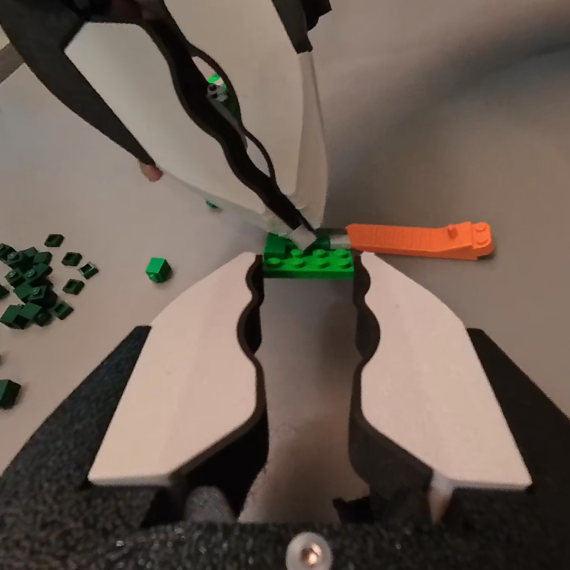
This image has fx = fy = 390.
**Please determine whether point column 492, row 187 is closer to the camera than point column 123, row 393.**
No

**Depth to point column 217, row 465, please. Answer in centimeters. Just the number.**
6.8

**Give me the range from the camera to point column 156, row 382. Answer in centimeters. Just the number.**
8.0

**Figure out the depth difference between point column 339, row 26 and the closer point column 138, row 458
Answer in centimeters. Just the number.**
28.9

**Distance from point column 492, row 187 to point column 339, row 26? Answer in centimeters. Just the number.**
23.8

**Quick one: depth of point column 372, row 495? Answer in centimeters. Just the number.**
14.0

